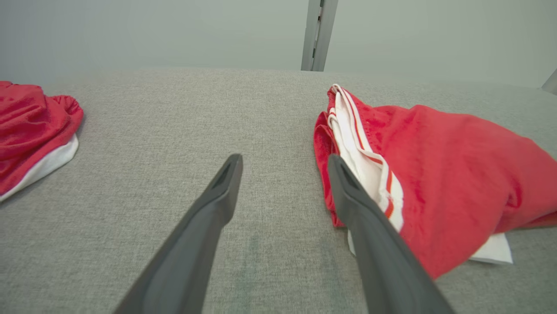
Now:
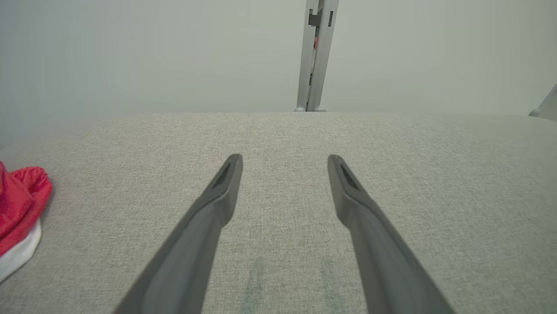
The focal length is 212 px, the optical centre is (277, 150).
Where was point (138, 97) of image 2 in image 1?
[147, 60]
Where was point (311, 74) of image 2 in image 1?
[315, 45]
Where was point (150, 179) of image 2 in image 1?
[167, 111]
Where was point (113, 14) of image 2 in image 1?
out of view
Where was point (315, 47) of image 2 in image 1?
[319, 19]
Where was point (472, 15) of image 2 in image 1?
out of view
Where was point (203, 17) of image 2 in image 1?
out of view
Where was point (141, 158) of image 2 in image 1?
[158, 97]
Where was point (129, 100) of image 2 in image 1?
[139, 63]
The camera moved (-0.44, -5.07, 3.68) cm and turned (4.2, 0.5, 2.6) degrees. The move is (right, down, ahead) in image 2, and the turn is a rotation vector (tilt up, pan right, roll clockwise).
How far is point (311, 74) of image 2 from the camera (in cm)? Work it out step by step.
In image 1: (315, 45)
Lens distortion: small
With the camera's turn undone = (315, 45) rotated by (-4.2, -0.5, -2.6) degrees = (308, 62)
Disparity in y = 62 - 74 = -12 px
Pixels from centre = 62 - 150 = -88 px
Depth = (focal length · move down - pixels from centre · move ahead) / disparity = (212 · (-5.07) - (-88) · 3.68) / (-12) = (-1074.84 - (-323.84)) / (-12) = -751 / (-12) = 62.6 cm
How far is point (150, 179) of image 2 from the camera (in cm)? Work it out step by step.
In image 1: (167, 111)
Lens distortion: small
With the camera's turn undone = (167, 111) rotated by (-4.2, -0.5, -2.6) degrees = (164, 132)
Disparity in y = 132 - 179 = -47 px
Pixels from centre = 132 - 150 = -18 px
Depth = (focal length · move down - pixels from centre · move ahead) / disparity = (212 · (-5.07) - (-18) · 3.68) / (-47) = (-1074.84 - (-66.24)) / (-47) = -1008.6 / (-47) = 21.5 cm
